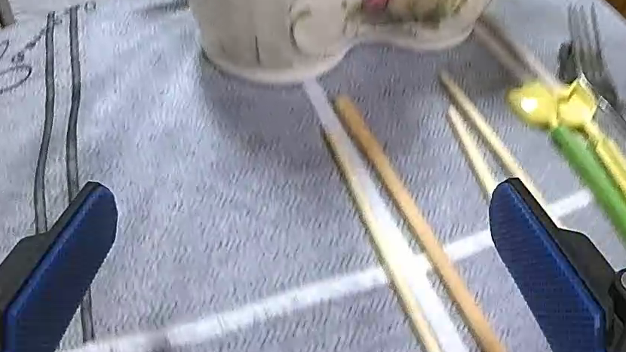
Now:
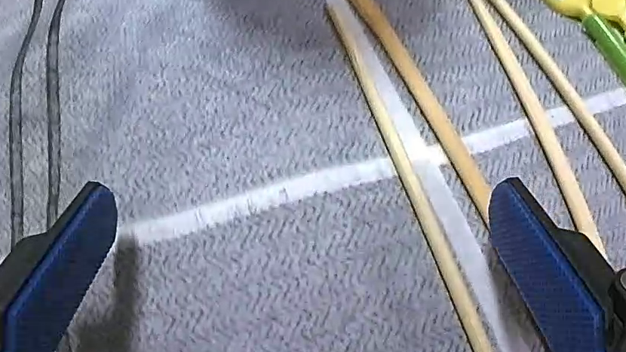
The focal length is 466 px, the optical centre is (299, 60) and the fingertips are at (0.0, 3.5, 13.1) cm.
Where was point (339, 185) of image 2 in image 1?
[341, 293]
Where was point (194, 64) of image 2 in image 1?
[207, 184]
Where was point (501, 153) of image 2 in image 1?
[476, 258]
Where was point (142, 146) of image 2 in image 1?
[167, 260]
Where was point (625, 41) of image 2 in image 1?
[589, 145]
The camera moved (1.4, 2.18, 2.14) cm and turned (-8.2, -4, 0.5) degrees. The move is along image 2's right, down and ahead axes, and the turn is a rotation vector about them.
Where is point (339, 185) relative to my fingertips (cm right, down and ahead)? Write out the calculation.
Match in image 1: (341, 293)
Lens distortion: too large to triangulate
Depth by eye ~ 13.3 cm
Right of the camera = (x - centre x) * depth / focal length = (339 - 299) * 13.3 / 466 = 1.1 cm
Down from the camera = (y - centre y) * depth / focal length = (185 - 60) * 13.3 / 466 = 3.6 cm
Offset = (right, down, depth) - fingertips = (1.1, 3.6, 13.3) - (0.0, 3.5, 13.1) = (1.1, 0.1, 0.2) cm
Between the fingers? yes
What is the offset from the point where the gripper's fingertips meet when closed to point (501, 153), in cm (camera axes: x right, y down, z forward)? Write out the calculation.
Match in image 1: (476, 258)
Lens distortion: too large to triangulate
Depth by eye ~ 13.8 cm
Right of the camera ~ 6.5 cm
Down from the camera ~ 3.0 cm
Offset = (right, down, depth) - fingertips = (6.5, 3.0, 13.8) - (0.0, 3.5, 13.1) = (6.5, -0.5, 0.7) cm
Between the fingers? no
